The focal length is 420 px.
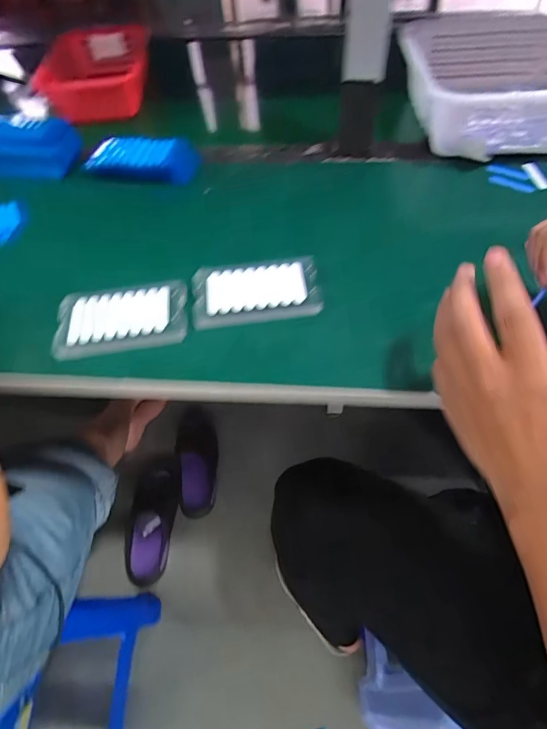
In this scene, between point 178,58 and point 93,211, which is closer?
point 93,211

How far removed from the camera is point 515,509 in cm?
27.2

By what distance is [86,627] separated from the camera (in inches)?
26.41

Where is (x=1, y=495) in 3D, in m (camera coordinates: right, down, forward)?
(-0.217, 0.105, 0.332)

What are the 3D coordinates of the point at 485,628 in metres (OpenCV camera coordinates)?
(0.191, 0.237, 0.374)

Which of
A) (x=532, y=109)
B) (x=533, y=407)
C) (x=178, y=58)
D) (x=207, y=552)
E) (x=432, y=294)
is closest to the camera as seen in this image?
(x=533, y=407)

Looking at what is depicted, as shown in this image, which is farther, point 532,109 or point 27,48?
point 27,48

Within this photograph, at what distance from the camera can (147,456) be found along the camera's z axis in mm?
1093

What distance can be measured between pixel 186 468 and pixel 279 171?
2.461 ft

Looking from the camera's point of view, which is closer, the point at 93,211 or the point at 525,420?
the point at 525,420

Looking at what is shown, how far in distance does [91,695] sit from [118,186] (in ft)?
3.210

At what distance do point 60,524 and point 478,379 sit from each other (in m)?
0.548

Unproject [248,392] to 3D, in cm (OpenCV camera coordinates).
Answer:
(-2.3, 2.5, 37.0)

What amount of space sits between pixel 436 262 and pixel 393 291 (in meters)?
0.072

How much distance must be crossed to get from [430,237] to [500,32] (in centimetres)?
34.9

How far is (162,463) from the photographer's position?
1071 millimetres

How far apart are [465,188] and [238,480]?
0.815 m

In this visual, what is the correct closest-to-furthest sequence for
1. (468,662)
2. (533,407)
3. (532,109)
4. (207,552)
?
(533,407), (468,662), (532,109), (207,552)

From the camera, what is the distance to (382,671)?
68.9cm

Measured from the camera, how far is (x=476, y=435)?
11.26 inches

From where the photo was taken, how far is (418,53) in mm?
607

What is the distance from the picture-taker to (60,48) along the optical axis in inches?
28.77

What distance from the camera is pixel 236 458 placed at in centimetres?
108.0
